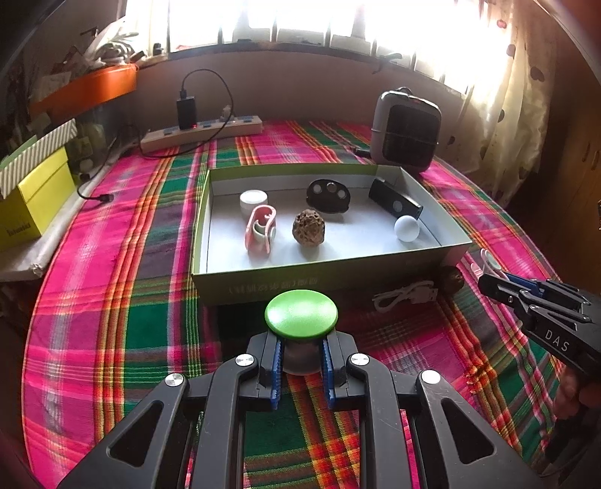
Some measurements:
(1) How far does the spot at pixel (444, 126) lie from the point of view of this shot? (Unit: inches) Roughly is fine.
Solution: 25 in
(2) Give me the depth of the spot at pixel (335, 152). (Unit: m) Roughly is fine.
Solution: 0.38 m
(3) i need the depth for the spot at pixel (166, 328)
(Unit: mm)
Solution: 139 mm
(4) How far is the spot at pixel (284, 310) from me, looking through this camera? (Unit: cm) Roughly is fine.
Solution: 10 cm
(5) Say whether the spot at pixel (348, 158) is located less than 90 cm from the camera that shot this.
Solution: Yes
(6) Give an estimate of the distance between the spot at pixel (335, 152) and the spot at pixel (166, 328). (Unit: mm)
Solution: 368 mm
